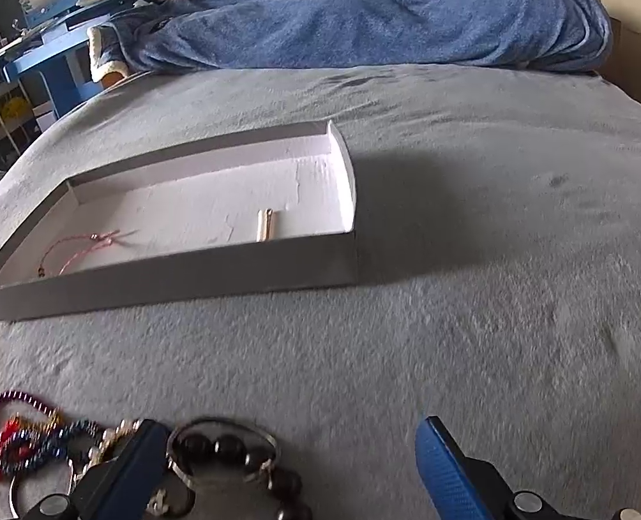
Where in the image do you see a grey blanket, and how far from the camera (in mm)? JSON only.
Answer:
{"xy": [548, 290], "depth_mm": 208}

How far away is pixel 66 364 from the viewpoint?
197 mm

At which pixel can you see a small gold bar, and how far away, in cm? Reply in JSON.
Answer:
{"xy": [263, 224], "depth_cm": 27.5}

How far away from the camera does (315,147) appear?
0.361m

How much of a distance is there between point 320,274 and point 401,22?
2.804ft

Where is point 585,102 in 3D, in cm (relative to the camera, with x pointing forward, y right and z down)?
(56.2, 48.7, -31.2)

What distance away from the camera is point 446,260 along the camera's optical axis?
23.7 cm

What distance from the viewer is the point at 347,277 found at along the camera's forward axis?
0.222 metres

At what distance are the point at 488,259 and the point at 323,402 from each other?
14.2 centimetres

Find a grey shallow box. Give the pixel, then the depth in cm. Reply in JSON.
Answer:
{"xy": [177, 290], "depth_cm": 22.2}

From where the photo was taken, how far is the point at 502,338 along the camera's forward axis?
0.185 meters

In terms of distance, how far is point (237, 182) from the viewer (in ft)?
1.132

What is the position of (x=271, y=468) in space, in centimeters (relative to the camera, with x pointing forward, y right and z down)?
(13.4, -1.8, 7.9)

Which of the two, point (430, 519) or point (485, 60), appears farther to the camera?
point (485, 60)

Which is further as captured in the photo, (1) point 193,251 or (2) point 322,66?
(2) point 322,66

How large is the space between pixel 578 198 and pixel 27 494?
44.1 centimetres

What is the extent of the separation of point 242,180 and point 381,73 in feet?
1.635

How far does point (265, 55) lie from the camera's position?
2.916 feet

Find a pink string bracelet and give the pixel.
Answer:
[82,245]

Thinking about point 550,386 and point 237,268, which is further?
point 237,268

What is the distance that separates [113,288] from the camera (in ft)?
0.712
